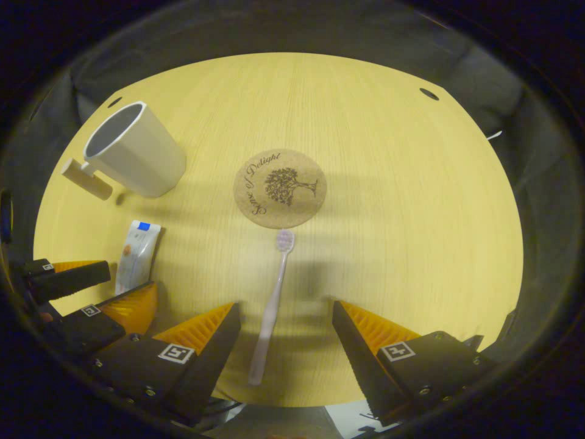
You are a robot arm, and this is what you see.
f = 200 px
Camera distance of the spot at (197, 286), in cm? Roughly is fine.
17 centimeters
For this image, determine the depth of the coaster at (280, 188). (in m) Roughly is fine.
0.20 meters
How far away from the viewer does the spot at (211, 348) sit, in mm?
79 millimeters
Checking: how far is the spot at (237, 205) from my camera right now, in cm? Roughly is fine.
19 centimeters
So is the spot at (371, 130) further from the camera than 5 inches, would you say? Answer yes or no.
yes
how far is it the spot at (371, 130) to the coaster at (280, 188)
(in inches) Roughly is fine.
6 inches
